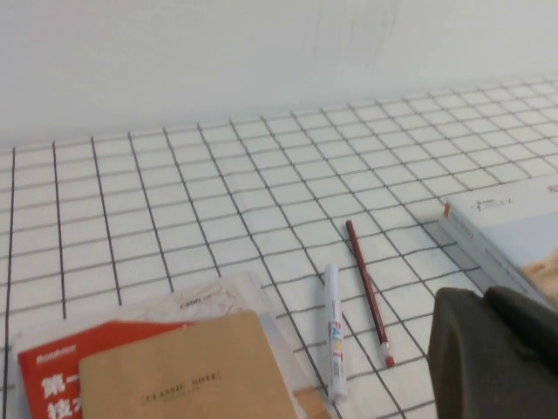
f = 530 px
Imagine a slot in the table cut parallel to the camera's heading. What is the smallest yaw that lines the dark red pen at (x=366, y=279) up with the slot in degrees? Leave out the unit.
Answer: 14
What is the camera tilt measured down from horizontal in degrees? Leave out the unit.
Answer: 38
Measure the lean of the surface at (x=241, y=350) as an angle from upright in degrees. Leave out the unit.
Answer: 87
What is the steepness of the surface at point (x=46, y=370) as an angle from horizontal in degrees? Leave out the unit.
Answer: 1
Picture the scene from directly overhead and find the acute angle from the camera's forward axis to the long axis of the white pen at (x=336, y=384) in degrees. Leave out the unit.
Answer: 0
